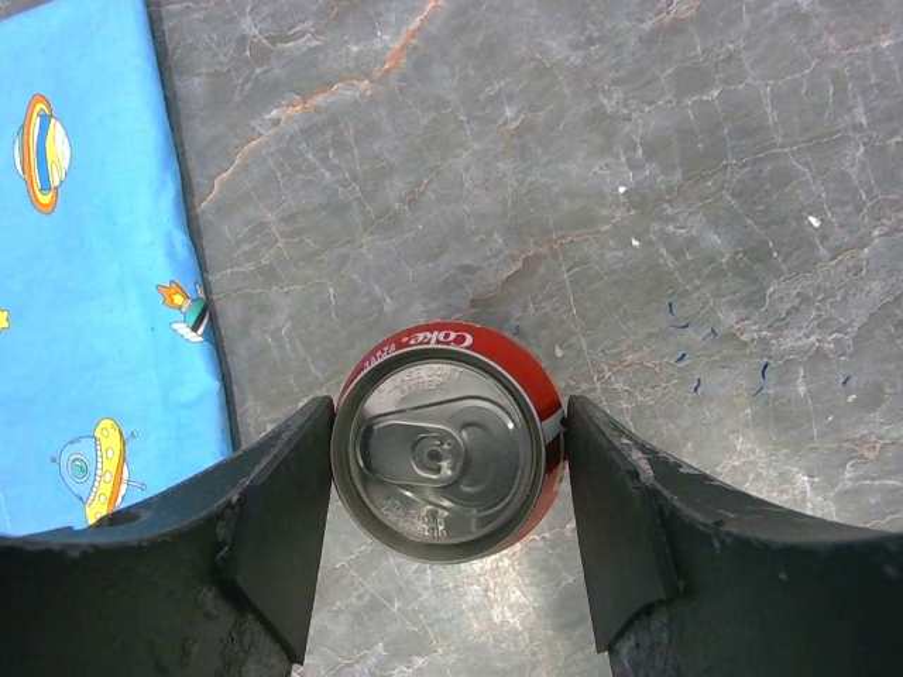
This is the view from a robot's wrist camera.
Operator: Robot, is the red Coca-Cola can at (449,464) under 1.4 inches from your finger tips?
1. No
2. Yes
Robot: 2.
